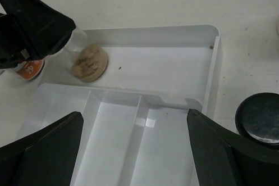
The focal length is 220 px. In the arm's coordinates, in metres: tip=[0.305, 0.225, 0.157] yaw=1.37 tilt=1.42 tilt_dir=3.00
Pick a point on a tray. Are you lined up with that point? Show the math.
Tray: pixel (214, 62)
Spot straight below the gripper: (183, 157)
Gap right in the image: about 0.056 m
Gap up in the image: about 0.090 m
Image right, in the arm's axes = (cos(yaw), sin(yaw)) = (cos(1.37), sin(1.37)) = (0.199, 0.980)
Image up, in the arm's axes = (-sin(yaw), cos(yaw)) = (-0.980, 0.199)
Move = gap right * image right + gap up * image up = 0.056 * (0.199, 0.980) + 0.090 * (-0.980, 0.199) = (-0.077, 0.073) m
Target = tip + move = (0.305, 0.225) + (-0.077, 0.073) = (0.228, 0.298) m
Distance to move = sqrt((-0.077)^2 + 0.073^2) = 0.106 m
Lined up (within 0.02 m)? 0.106 >= 0.02, so no
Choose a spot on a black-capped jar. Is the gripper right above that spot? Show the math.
Black-capped jar: pixel (269, 120)
Spot straight below the gripper: (183, 157)
Gap right in the image: about 0.083 m
Gap up in the image: about -0.006 m (measured parallel to the ground, though from here the point appears above the landing spot)
Image right, in the arm's axes = (cos(yaw), sin(yaw)) = (cos(1.37), sin(1.37)) = (0.199, 0.980)
Image up, in the arm's axes = (-sin(yaw), cos(yaw)) = (-0.980, 0.199)
Move = gap right * image right + gap up * image up = 0.083 * (0.199, 0.980) + (-0.006) * (-0.980, 0.199) = (0.022, 0.080) m
Target = tip + move = (0.305, 0.225) + (0.022, 0.080) = (0.327, 0.305) m
Distance to move = sqrt(0.022^2 + 0.080^2) = 0.083 m
Lined up (within 0.02 m)? 0.083 >= 0.02, so no
